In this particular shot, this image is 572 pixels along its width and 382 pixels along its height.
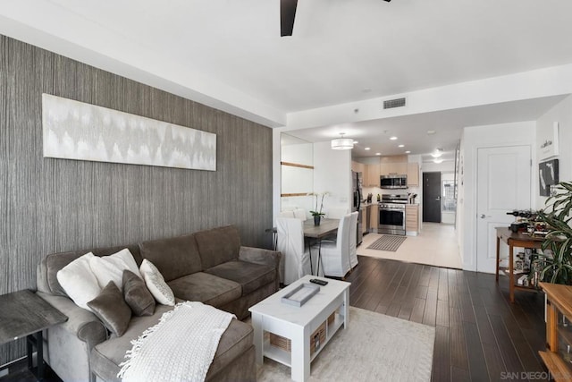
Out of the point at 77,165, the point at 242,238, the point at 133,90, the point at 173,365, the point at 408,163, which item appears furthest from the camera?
the point at 408,163

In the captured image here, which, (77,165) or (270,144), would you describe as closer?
(77,165)

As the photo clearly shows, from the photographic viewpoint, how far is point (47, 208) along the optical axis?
7.07 feet

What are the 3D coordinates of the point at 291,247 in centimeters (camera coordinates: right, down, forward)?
(8, 81, 387)

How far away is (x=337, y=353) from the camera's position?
7.34 feet

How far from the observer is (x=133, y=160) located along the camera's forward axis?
2695 mm

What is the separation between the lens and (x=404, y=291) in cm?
359

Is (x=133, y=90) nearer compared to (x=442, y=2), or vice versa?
(x=442, y=2)

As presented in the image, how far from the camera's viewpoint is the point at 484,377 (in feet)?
6.36

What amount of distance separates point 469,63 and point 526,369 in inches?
111

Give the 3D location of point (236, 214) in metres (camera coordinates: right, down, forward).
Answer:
(-0.74, 0.35, 4.01)

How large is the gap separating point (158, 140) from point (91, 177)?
76cm

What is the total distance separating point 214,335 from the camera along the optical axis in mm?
1645

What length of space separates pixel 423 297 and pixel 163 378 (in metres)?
3.14

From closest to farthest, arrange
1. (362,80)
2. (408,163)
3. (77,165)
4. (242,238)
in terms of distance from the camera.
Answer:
(77,165)
(362,80)
(242,238)
(408,163)

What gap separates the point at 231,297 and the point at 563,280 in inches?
118

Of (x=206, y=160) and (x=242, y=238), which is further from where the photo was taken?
(x=242, y=238)

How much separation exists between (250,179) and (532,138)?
4.34 metres

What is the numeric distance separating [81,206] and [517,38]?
4.10m

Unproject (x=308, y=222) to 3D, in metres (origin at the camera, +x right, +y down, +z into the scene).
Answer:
(0.43, 0.60, 5.11)

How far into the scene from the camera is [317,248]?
423 cm

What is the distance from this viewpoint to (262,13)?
204cm

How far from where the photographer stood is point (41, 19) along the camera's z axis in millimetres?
1887
